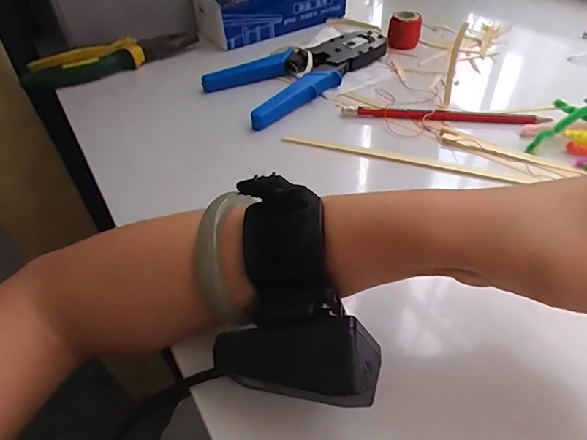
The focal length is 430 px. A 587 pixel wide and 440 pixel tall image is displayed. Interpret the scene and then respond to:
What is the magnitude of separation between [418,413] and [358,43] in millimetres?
379

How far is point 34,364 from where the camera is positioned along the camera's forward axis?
196mm

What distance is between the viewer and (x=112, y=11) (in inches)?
21.02

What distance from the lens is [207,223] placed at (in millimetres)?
198

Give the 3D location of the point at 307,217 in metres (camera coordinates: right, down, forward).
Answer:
(0.006, -0.001, 0.180)

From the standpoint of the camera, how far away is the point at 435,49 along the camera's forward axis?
1.601 feet

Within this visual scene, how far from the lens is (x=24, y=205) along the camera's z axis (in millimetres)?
859

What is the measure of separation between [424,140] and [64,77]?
37.2cm

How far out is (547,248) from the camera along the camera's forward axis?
15.0cm

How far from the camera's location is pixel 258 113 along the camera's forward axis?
15.05 inches

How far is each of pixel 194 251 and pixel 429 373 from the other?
12.6 centimetres

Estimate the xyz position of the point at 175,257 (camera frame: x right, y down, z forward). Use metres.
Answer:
(-0.054, 0.017, 0.198)

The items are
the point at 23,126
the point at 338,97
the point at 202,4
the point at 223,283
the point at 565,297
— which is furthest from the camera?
the point at 23,126

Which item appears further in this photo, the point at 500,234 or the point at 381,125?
the point at 381,125

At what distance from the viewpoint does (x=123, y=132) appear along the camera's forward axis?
1.454 feet

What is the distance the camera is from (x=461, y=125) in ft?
1.233

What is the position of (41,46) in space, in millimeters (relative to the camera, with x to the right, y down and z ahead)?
(-347, -239, 591)

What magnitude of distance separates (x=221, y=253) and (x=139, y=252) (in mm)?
42

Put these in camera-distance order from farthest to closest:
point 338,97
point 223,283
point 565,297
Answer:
point 338,97
point 223,283
point 565,297

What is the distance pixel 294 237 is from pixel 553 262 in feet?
0.309

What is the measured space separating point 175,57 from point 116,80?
0.234ft

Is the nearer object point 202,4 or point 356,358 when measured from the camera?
point 356,358

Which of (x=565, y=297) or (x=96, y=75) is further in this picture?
(x=96, y=75)
